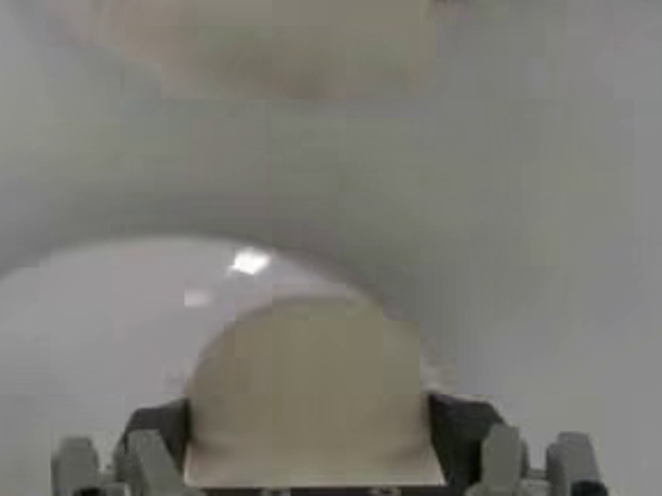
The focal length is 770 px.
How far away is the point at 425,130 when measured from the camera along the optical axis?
17.28 inches

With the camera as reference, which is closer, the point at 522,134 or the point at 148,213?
the point at 148,213

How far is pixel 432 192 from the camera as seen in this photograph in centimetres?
43.7

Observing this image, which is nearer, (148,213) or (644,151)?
(148,213)

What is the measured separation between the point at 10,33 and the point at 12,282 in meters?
0.123

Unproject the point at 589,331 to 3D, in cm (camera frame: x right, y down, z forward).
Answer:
(15.2, 4.9, 46.4)

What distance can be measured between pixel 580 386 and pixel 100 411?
274mm

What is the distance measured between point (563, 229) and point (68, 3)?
1.003 feet

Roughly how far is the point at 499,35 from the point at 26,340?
1.042 feet

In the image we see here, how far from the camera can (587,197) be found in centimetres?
47.3

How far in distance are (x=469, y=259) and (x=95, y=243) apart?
20.7 cm

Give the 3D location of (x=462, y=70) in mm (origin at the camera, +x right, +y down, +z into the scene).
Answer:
(76, -104, 452)

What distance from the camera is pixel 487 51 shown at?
45.9 centimetres

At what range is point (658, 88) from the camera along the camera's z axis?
1.640 feet

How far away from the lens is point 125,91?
38.0 centimetres

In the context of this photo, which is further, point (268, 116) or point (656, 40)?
point (656, 40)

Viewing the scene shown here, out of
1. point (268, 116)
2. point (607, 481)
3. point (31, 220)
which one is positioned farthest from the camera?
point (607, 481)

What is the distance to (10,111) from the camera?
36.0cm

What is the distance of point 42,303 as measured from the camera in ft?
1.131

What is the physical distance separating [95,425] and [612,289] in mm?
309

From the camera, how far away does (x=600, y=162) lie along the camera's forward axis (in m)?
0.479

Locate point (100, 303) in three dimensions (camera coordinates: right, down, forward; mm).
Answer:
(-109, 26, 354)

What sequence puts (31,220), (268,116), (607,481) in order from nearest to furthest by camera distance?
1. (31,220)
2. (268,116)
3. (607,481)
